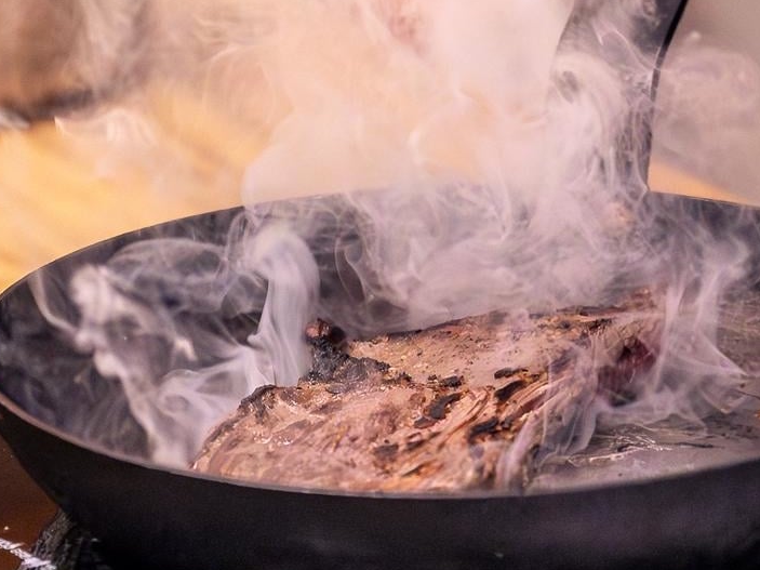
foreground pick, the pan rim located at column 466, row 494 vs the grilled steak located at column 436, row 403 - the pan rim
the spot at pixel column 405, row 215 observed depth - 790 mm
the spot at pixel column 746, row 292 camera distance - 755 mm
